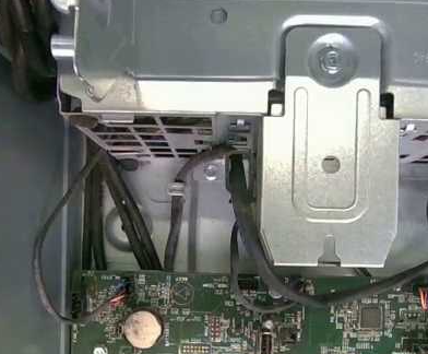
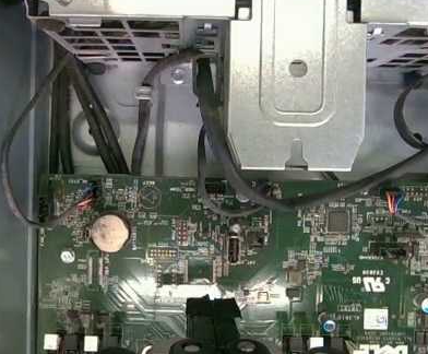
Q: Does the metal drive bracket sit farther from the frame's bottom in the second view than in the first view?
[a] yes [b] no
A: [a]
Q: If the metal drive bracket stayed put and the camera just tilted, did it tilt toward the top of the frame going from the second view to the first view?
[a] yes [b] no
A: [a]
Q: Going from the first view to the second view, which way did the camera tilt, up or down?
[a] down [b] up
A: [a]
